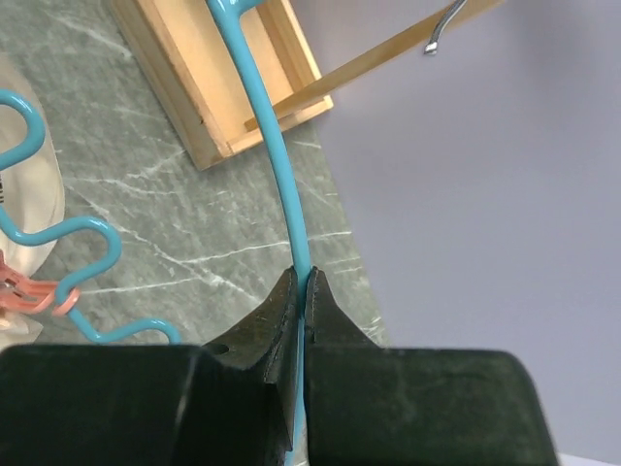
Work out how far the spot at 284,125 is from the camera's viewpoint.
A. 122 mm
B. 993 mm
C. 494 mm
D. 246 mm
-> C
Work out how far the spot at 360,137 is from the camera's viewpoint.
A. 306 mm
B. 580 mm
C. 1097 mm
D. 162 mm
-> B
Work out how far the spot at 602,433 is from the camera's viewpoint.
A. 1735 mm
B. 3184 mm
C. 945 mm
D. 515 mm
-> D
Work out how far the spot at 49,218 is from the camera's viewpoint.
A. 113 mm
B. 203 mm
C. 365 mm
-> B
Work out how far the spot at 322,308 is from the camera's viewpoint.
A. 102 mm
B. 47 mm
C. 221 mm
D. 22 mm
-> A
